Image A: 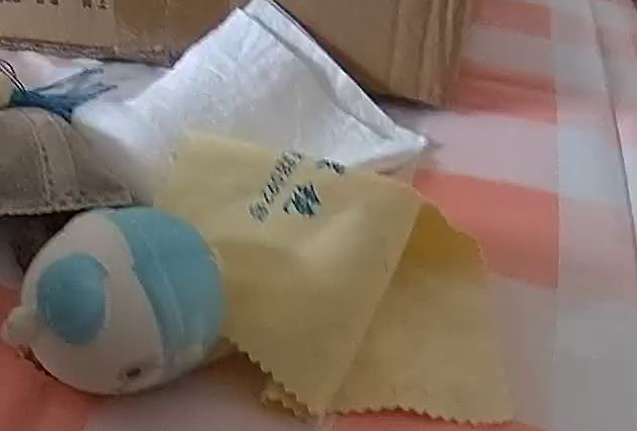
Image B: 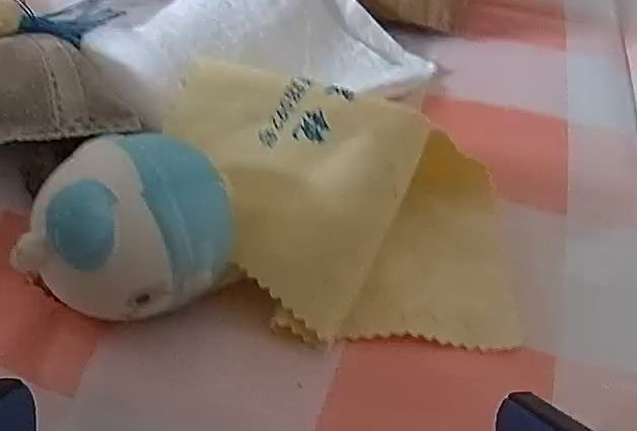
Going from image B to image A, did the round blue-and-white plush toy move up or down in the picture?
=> down
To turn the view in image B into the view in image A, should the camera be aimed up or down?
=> up
